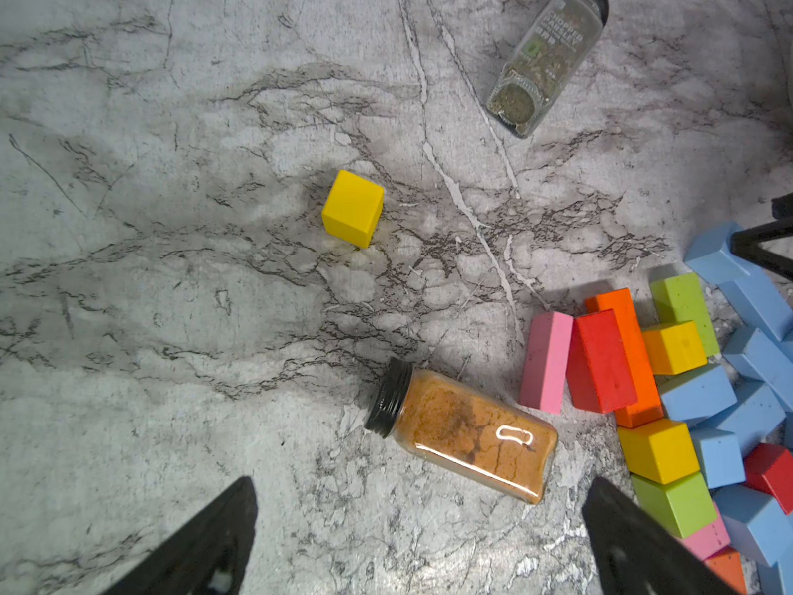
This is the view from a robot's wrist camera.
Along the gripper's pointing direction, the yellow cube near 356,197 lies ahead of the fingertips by 14.2 centimetres.
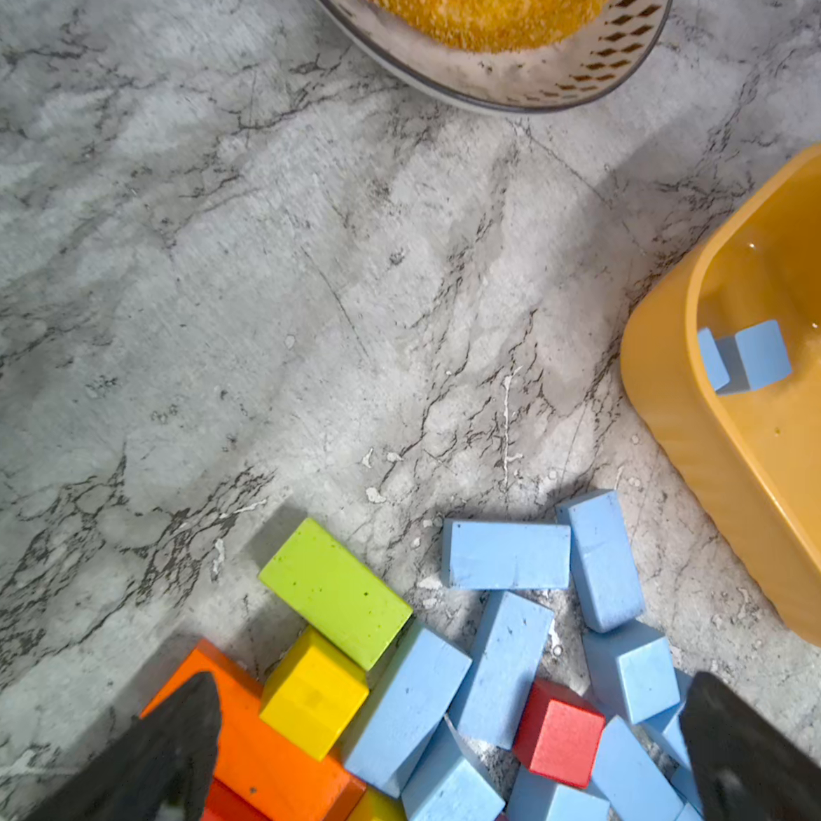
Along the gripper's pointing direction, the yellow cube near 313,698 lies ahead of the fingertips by 5.0 centimetres.
